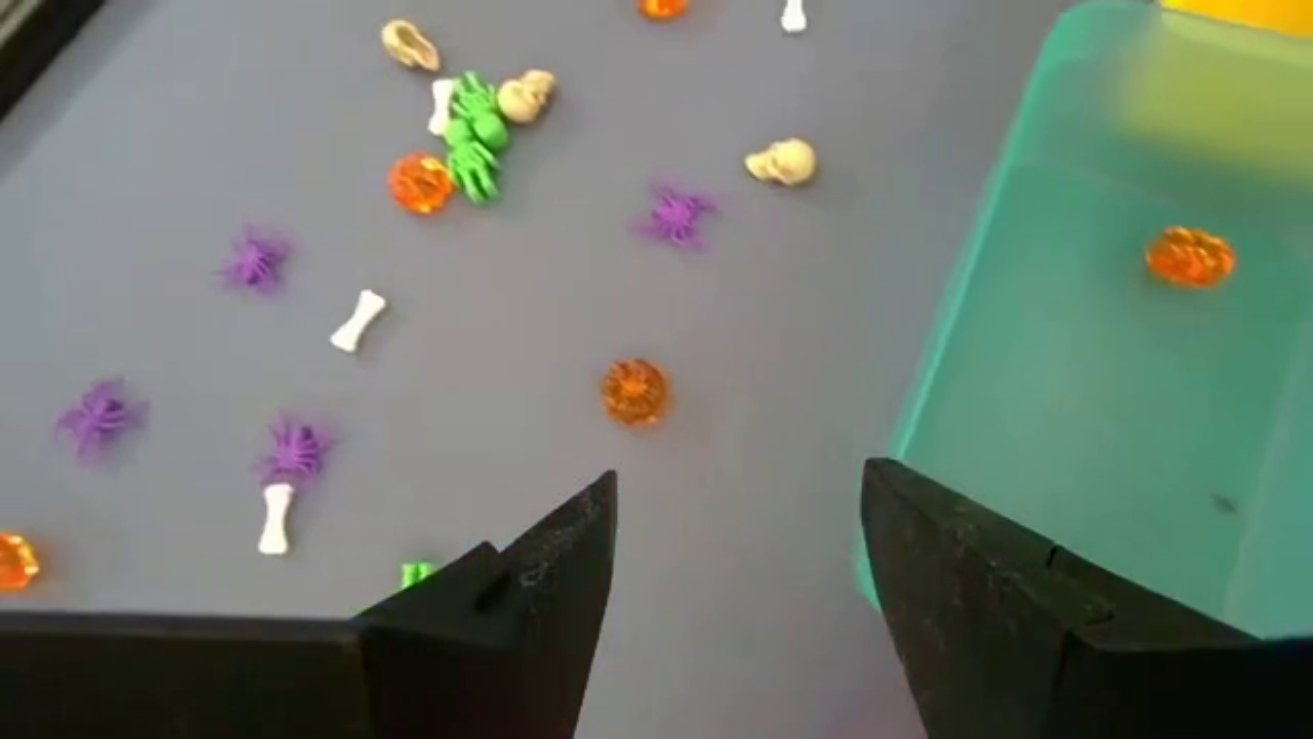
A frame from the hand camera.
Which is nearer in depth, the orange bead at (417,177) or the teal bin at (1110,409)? the teal bin
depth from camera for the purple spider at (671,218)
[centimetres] 25.4 centimetres
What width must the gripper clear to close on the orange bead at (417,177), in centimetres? 2.5 centimetres
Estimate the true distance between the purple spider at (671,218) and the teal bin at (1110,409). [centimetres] 16.7 centimetres
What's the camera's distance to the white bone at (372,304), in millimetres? 258 millimetres
